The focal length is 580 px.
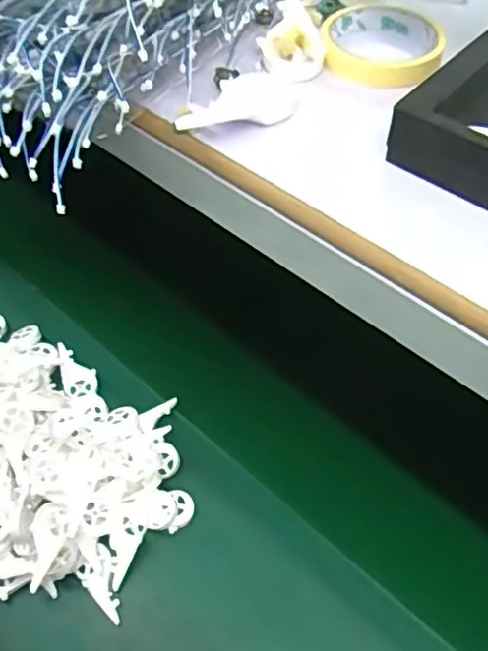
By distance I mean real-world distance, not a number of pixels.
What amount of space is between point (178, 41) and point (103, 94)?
0.267ft

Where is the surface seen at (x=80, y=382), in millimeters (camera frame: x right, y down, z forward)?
(-230, 86, 809)

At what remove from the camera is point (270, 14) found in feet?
1.595

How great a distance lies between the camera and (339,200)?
16.14 inches

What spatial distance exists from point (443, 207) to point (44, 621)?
0.587 meters

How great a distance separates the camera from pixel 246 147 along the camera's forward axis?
407mm

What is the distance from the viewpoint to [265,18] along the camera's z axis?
486mm

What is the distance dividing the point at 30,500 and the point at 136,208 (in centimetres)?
49.5

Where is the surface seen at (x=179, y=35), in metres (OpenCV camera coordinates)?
(-0.044, -0.191, 0.416)

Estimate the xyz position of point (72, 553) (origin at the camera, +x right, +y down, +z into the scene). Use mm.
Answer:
(-194, 261, 631)

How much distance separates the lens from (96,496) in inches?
26.05

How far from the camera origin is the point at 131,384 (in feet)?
2.676

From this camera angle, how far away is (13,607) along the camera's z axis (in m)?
0.627

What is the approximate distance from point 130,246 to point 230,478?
0.468m

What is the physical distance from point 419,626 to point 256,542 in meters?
0.193

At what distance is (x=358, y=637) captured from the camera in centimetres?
57.1

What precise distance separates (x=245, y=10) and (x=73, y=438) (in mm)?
510

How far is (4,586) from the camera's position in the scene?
0.632 m
